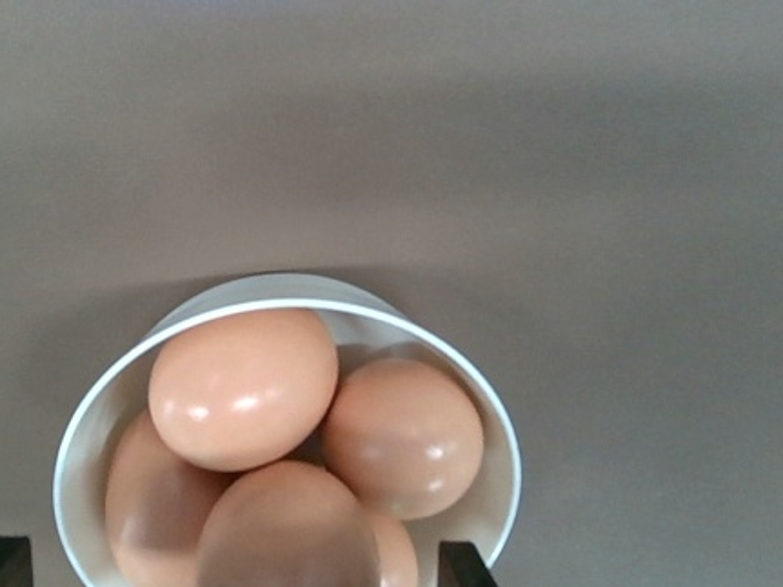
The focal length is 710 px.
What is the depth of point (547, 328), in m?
0.21
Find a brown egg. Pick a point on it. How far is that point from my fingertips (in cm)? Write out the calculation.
Where the fingertips would meet: at (241, 556), depth ≈ 16.4 cm
Brown egg: at (402, 429), depth ≈ 17.5 cm
Ahead = object depth - fingertip depth = 17.5 - 16.4 = 1.1 cm
Right of the fingertips ≈ 3.9 cm
Down from the fingertips ≈ -2.8 cm
Total distance = √(ahead² + right² + down²) = √(1.1² + 3.9² + (-2.8)²) = 4.9 cm
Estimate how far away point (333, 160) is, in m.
0.19
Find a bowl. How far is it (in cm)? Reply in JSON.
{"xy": [487, 517], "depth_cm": 19.1}
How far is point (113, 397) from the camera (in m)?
0.18
